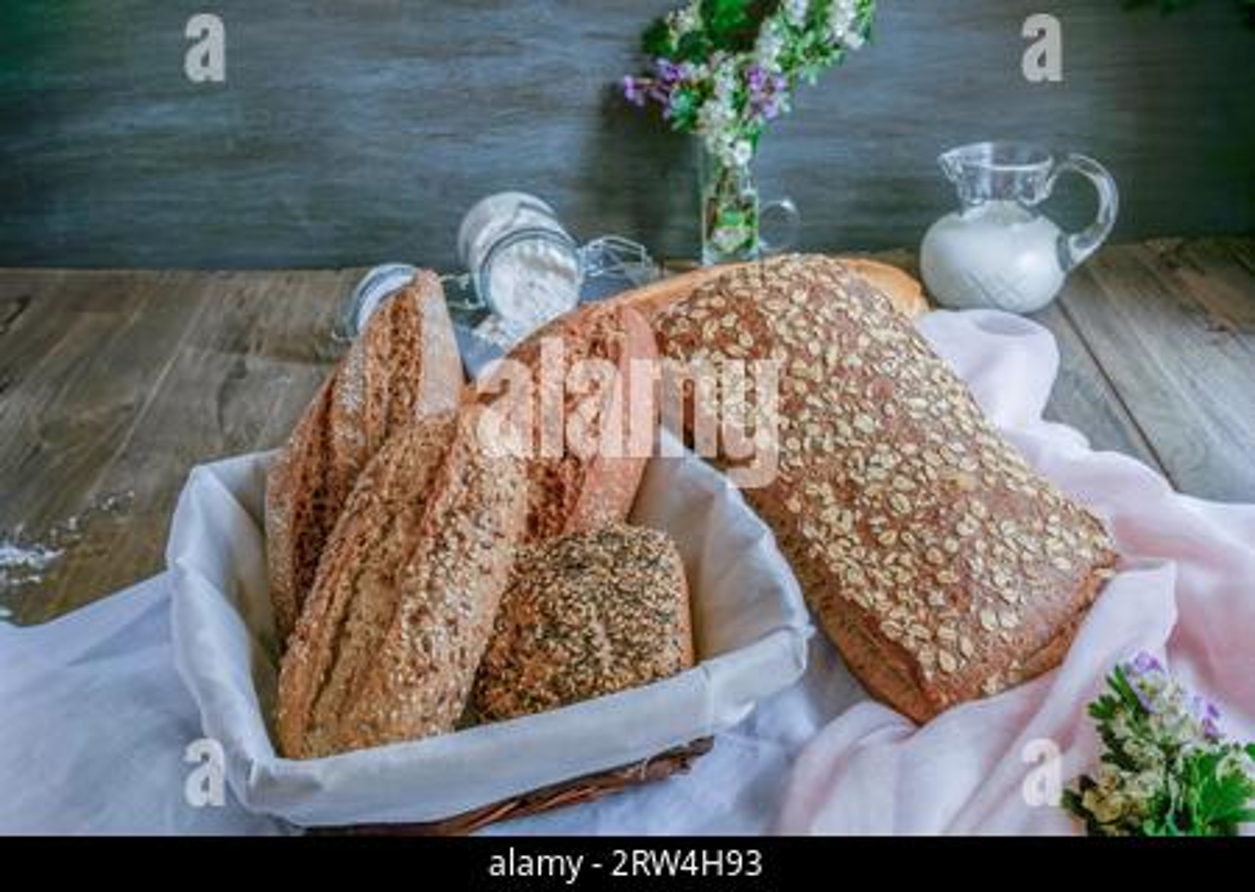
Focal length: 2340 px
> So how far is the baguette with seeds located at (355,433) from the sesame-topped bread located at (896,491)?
Approx. 0.25 m.
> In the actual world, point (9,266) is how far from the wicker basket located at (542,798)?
Approx. 0.82 m.
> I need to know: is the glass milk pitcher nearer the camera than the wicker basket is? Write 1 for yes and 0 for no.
0
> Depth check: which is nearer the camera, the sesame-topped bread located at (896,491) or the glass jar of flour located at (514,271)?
The sesame-topped bread.
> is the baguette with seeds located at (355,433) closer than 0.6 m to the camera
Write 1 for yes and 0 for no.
0
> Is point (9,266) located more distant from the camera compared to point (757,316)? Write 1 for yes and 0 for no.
1
